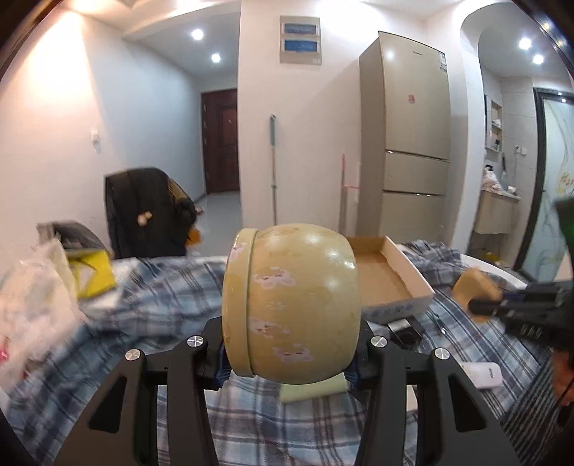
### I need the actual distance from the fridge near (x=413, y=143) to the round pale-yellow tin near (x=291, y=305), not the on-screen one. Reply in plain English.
Close to 142.5 cm.

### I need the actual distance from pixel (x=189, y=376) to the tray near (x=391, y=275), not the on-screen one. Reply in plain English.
Close to 38.9 cm.

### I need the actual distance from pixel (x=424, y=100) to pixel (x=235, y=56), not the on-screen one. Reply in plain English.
Close to 299.1 cm.

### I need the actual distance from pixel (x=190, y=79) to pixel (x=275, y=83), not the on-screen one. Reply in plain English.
Close to 283.6 cm.

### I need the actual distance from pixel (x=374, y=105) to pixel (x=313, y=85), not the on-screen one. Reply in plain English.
Close to 51.4 cm.

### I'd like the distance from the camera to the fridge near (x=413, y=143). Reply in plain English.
About 108.9 cm.

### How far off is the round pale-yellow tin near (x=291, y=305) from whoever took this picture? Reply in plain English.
6.6 cm, roughly.

